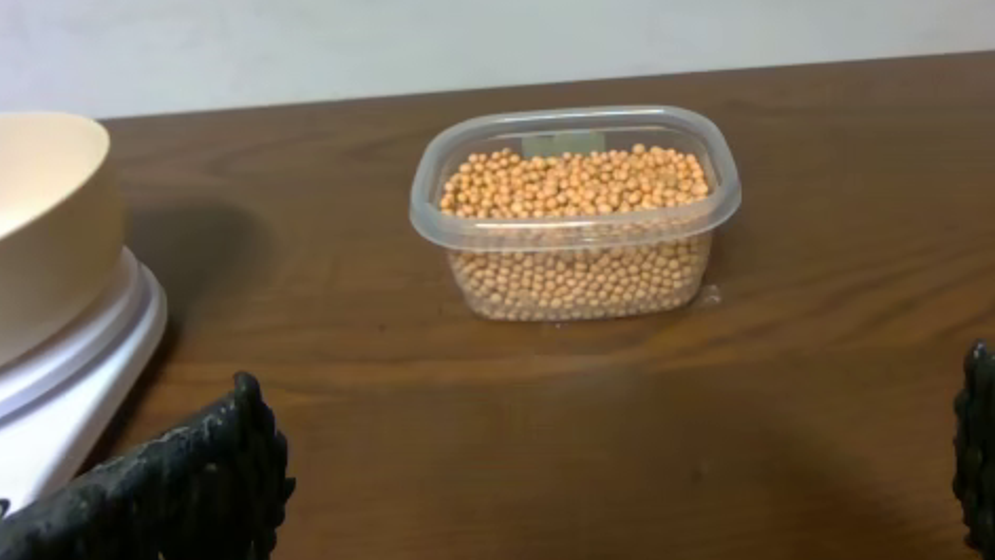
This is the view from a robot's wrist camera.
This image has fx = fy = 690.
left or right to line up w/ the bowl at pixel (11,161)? Left.
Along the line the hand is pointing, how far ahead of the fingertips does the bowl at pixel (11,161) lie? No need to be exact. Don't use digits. Twenty-five centimetres.
